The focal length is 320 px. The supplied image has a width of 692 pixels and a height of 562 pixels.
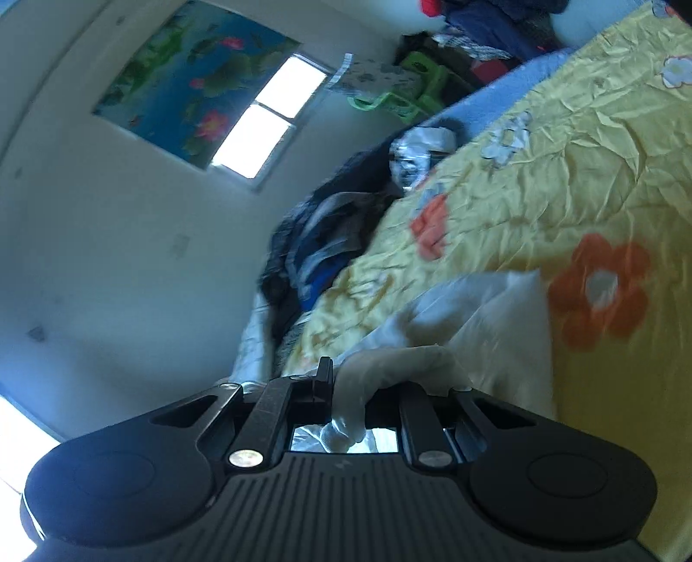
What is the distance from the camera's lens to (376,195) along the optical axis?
800mm

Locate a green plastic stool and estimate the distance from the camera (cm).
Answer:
[402, 100], 165.2 cm

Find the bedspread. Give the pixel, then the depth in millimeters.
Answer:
(562,173), 272 millimeters

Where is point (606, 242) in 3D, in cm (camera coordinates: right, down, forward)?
(21.4, -3.9, 19.6)

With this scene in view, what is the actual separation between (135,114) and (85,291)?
1.312 meters

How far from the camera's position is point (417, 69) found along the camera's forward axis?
1.742m

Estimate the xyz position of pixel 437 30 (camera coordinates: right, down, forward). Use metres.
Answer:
(0.668, -1.846, 1.659)

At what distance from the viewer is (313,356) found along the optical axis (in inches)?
24.66

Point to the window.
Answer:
(268, 117)

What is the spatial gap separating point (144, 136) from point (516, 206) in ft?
7.649

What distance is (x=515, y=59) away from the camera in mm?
857

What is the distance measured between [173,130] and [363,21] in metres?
1.703

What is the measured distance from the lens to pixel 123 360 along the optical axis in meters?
1.922

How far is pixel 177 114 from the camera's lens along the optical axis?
177.8 centimetres

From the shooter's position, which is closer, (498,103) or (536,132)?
(536,132)

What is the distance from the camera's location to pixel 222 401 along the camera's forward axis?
0.252ft

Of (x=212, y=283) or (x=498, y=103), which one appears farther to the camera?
(x=212, y=283)

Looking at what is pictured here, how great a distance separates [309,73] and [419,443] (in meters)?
2.534

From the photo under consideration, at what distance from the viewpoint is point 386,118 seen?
2108 millimetres

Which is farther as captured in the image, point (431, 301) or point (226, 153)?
point (226, 153)
